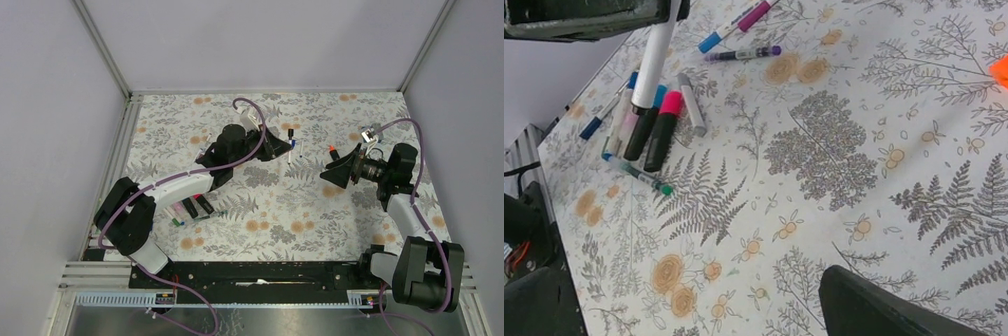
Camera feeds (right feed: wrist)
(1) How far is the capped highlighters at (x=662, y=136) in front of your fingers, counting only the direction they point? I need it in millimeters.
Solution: 335 millimeters
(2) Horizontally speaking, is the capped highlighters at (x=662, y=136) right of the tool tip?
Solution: no
